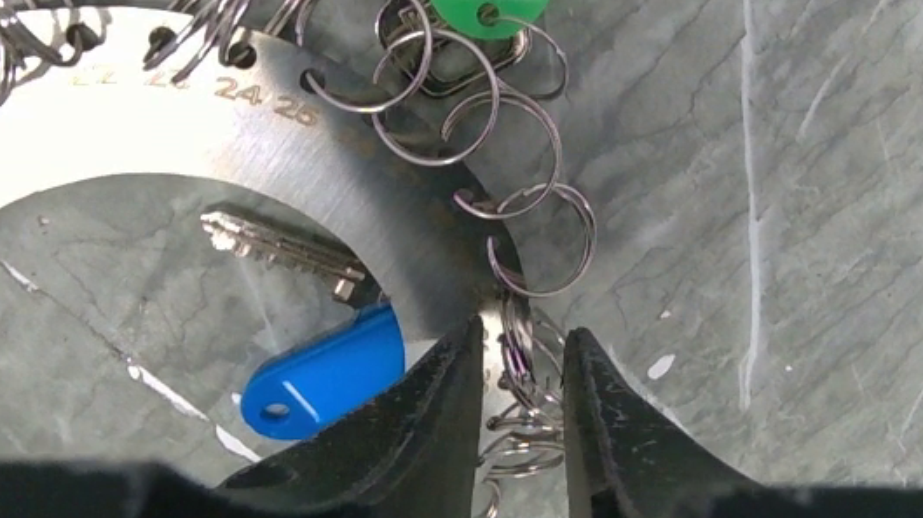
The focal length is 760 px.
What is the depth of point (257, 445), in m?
0.163
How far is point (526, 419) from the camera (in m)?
0.180
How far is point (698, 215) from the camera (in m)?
0.168
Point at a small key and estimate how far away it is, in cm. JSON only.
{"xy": [239, 236], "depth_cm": 13.9}
